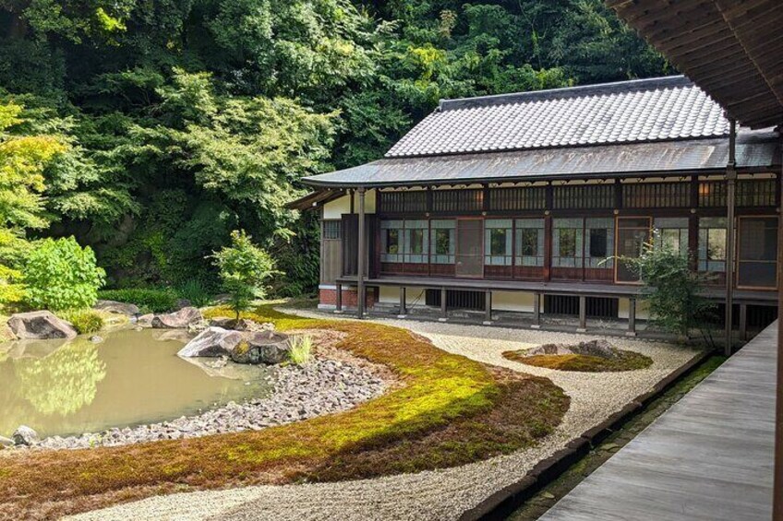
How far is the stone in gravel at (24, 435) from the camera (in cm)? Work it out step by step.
Opposite edges: (11, 436), (38, 436)
Physical span ≈ 32.4 cm
Span in pixels = 38 - 11 = 27 px
Focal length ≈ 610 px
Distance = focal length · physical span / span in pixels = 610 · 32.4 / 27 = 732.0 cm
